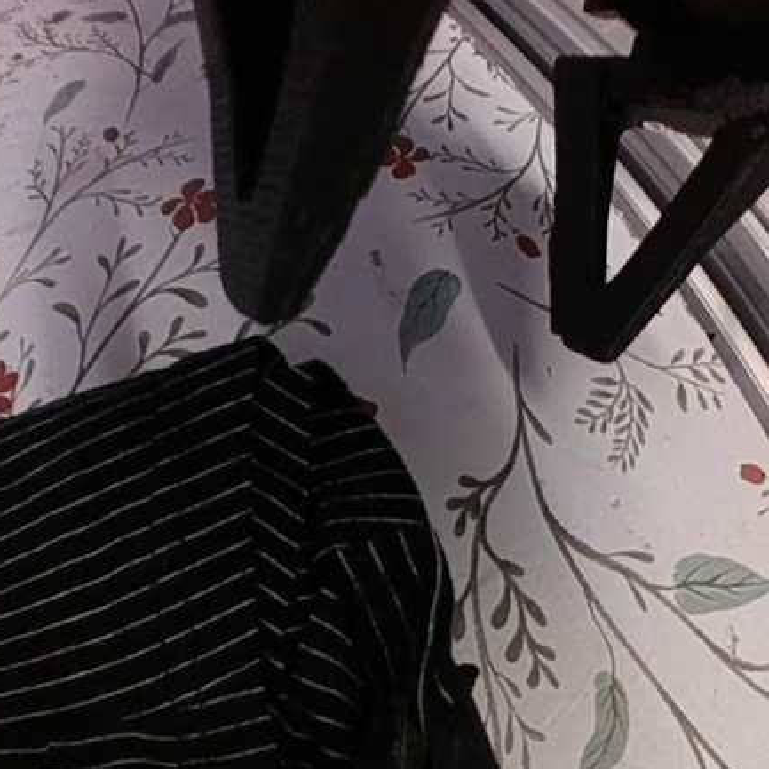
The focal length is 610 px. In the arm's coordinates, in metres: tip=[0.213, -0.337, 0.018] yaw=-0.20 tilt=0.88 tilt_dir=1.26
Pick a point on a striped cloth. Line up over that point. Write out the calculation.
Striped cloth: at (155, 592)
Where the gripper would land: (415, 709)
Gap right in the image: about -0.049 m
Gap up in the image: about 0.020 m
Image right, in the arm's axes = (cos(yaw), sin(yaw)) = (cos(-0.20), sin(-0.20)) = (0.980, -0.199)
Image up, in the arm's axes = (-sin(yaw), cos(yaw)) = (0.199, 0.980)
Move = gap right * image right + gap up * image up = -0.049 * (0.980, -0.199) + 0.020 * (0.199, 0.980) = (-0.044, 0.029) m
Target = tip + move = (0.213, -0.337) + (-0.044, 0.029) = (0.169, -0.308) m
Distance to move = sqrt((-0.044)^2 + 0.029^2) = 0.053 m
Lined up to begin with (within 0.02 m)? 0.053 >= 0.02, so no
